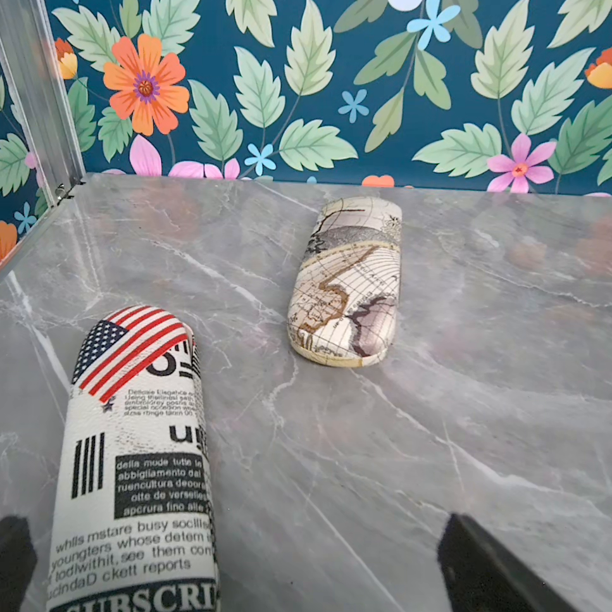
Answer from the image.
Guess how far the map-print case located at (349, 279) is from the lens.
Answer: 0.243 metres
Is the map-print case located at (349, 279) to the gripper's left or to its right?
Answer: right
